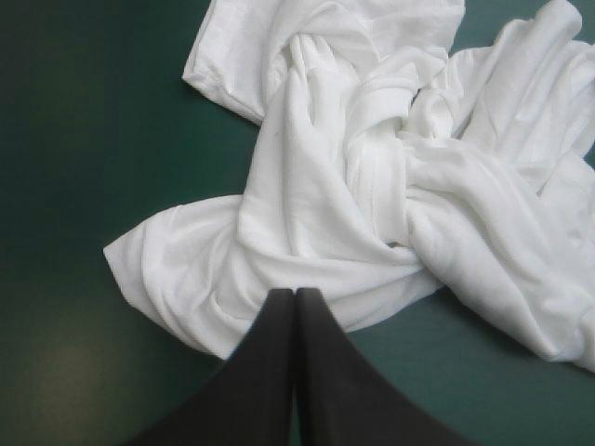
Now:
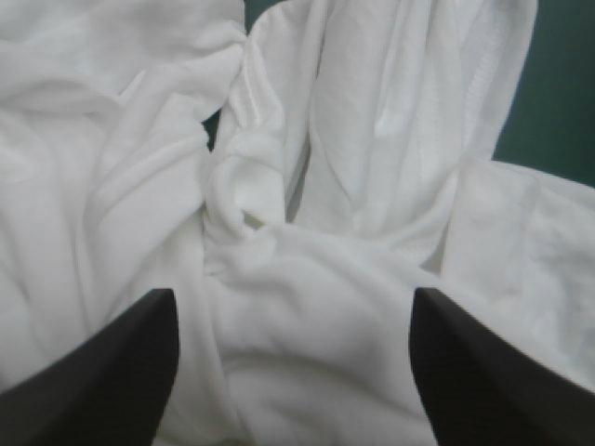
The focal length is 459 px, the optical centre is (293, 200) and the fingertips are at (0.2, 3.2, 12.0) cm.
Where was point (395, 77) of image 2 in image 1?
[530, 98]
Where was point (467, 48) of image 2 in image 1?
[572, 104]
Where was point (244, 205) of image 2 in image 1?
[434, 122]
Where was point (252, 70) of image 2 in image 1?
[450, 70]
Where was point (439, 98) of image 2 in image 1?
[551, 123]
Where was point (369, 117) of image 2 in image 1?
[515, 103]
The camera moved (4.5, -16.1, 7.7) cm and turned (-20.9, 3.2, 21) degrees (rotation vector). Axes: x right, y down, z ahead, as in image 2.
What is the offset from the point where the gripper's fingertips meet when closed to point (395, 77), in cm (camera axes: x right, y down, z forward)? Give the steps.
In image 1: (530, 98)
Lens distortion: small
Without the rotation = (530, 98) rotated by (20.9, -3.2, -21) degrees = (449, -189)
Disparity in y = -189 − 77 = -266 px
Pixels from centre = -189 − 200 = -389 px
Depth = (focal length × move down − pixels from centre × move ahead) / disparity = (459 × (-16.1) − (-389) × 7.7) / (-266) = (-7389.9 − (-2995.3)) / (-266) = -4394.6 / (-266) = 16.5 cm
Right of the camera = (x − centre x) × depth / focal length = (395 − 293) × 16.5 / 459 = 3.7 cm
Down from the camera = (y − centre y) × depth / focal length = (77 − 200) × 16.5 / 459 = -4.4 cm
From the fingertips = (right, down, depth) − fingertips = (3.7, -4.4, 16.5) − (0.2, 3.2, 12.0) = (3.5, -7.6, 4.5) cm
Is that point where the fingertips would close? no
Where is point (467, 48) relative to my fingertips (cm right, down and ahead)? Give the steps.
In image 1: (572, 104)
Lens distortion: small
Without the rotation = (572, 104) rotated by (20.9, -3.2, -21) degrees = (496, -199)
Disparity in y = -199 − 48 = -247 px
Pixels from centre = -199 − 200 = -399 px
Depth = (focal length × move down − pixels from centre × move ahead) / disparity = (459 × (-16.1) − (-399) × 7.7) / (-247) = (-7389.9 − (-3072.3)) / (-247) = -4317.6 / (-247) = 17.5 cm
Right of the camera ≈ 6.5 cm
Down from the camera ≈ -5.7 cm
From the fingertips = (right, down, depth) − fingertips = (6.5, -5.7, 17.5) − (0.2, 3.2, 12.0) = (6.3, -8.9, 5.5) cm
Is that point where the fingertips would close? no
